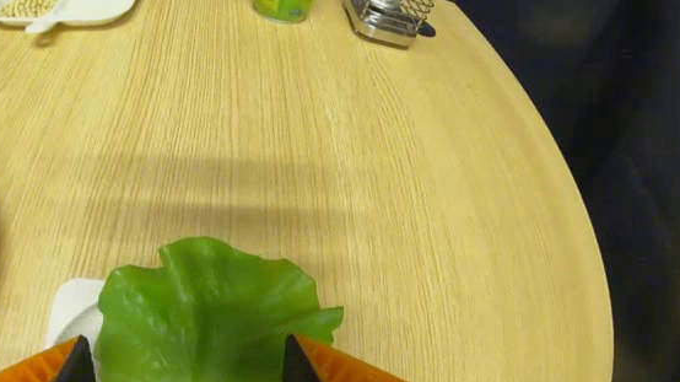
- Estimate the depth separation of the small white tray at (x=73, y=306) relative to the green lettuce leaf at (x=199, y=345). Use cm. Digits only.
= 3.6
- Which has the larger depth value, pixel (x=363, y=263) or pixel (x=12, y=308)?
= pixel (x=363, y=263)
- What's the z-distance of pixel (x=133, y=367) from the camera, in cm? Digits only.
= 12.3
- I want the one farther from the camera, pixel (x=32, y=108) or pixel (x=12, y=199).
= pixel (x=32, y=108)
